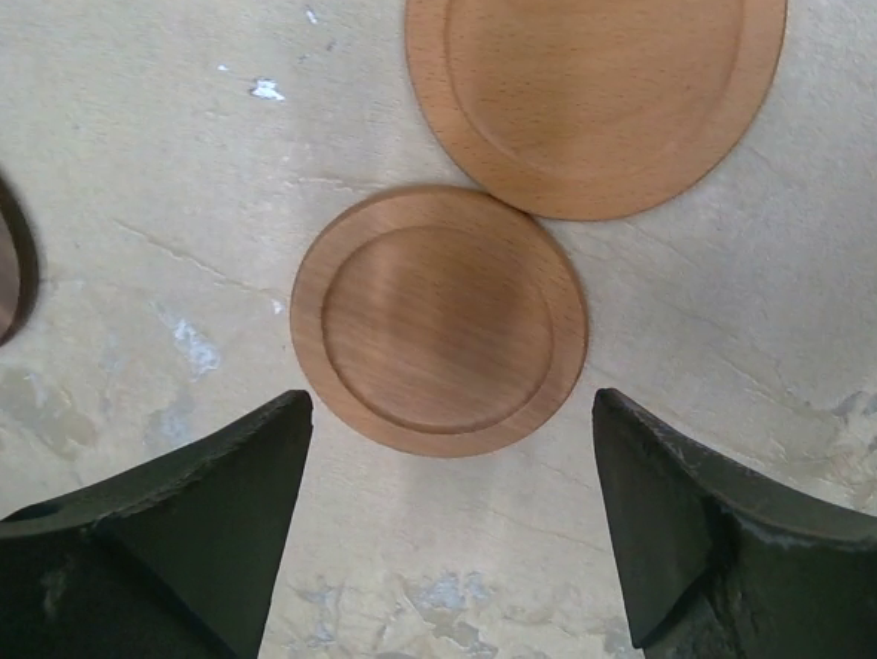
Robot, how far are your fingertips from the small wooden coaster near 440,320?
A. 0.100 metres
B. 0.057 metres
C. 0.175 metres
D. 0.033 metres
D.

